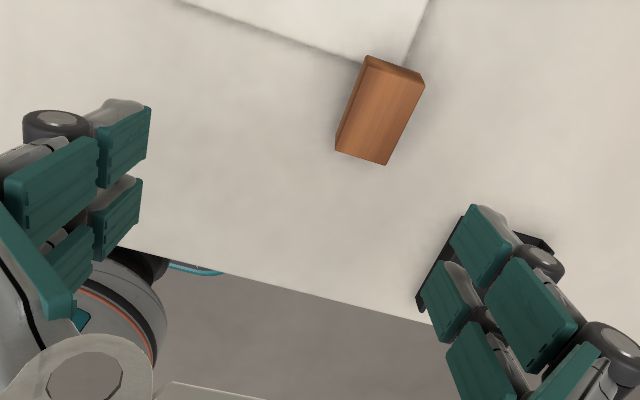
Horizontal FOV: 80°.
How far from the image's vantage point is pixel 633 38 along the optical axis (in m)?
0.32

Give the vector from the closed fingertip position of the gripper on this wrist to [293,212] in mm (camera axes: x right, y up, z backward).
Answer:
(-21, -9, -255)

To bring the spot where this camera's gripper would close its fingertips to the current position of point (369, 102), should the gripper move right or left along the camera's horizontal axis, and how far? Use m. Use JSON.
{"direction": "right", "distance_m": 0.047}

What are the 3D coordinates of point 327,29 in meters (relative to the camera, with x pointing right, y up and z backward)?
(0.006, 0.139, -0.311)

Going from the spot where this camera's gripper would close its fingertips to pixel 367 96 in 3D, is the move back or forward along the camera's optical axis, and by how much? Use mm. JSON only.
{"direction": "forward", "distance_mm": 160}

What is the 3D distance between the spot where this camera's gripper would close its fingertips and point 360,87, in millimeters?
186

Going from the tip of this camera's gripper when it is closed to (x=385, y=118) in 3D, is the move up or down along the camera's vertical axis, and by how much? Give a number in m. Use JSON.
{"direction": "up", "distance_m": 0.073}

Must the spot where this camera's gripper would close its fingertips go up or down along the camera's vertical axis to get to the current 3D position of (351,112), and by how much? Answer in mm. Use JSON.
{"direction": "up", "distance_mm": 77}

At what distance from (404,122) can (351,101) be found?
48 millimetres

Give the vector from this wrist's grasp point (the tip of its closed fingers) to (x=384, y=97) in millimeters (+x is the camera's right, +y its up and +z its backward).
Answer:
(59, 87, -160)

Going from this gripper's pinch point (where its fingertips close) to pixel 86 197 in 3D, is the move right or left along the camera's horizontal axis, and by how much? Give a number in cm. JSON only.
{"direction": "left", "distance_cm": 5.5}

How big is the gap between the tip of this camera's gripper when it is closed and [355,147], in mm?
199

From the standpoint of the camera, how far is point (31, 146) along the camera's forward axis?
88mm

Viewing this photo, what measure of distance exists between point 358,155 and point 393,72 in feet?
0.25

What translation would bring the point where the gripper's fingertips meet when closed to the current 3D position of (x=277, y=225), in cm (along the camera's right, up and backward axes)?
(-3.9, -2.3, -26.3)

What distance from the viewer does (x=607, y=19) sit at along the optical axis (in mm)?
317

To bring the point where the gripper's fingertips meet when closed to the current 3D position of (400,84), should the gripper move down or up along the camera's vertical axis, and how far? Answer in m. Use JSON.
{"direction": "up", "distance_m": 0.096}

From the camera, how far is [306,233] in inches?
16.39

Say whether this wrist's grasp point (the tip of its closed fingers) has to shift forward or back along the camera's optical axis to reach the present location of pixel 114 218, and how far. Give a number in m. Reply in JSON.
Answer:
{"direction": "back", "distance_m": 0.025}

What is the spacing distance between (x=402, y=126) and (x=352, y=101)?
0.156ft
